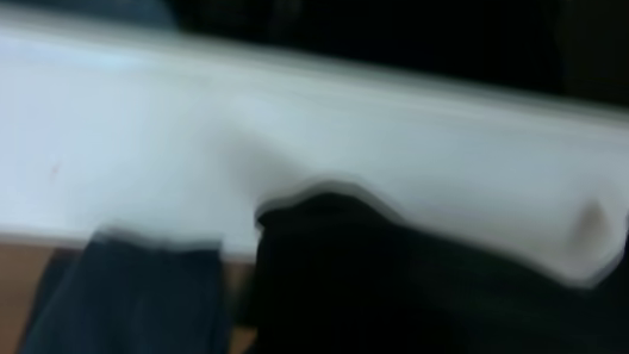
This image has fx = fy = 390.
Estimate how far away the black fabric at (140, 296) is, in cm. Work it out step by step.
Physical size ≈ 26.0 cm
Edge pixels: (36, 296), (223, 296)
Size in pixels = 223 - 36 = 187 px
Distance from the camera = focal length × physical size / size in pixels = 390 × 26.0 / 187 = 54.2 cm
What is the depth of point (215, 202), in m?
0.59
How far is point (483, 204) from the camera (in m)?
0.62
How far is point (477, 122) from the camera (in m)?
0.51
